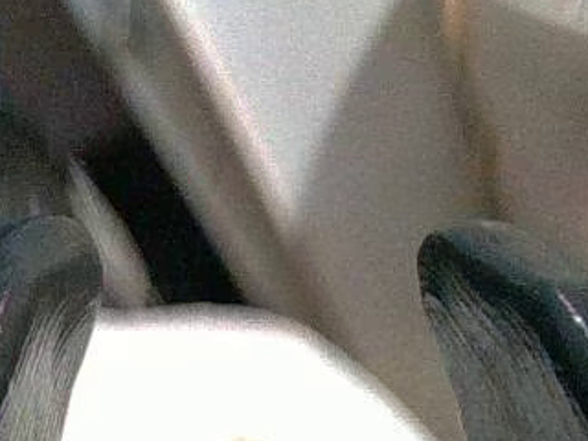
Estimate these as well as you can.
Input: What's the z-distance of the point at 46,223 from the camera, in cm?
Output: 9.2 centimeters
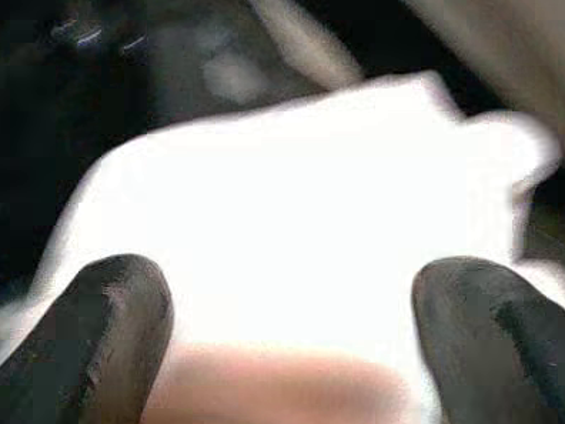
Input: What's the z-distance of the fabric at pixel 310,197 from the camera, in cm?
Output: 12.5 centimeters
